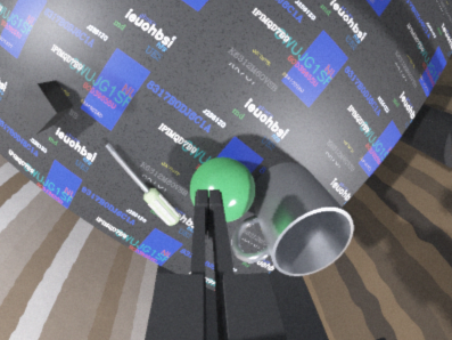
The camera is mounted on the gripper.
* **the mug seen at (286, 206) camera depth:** 215 mm.
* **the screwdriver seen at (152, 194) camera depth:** 262 mm.
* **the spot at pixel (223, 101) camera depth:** 245 mm.
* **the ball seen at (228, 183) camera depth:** 218 mm.
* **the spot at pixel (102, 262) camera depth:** 619 mm.
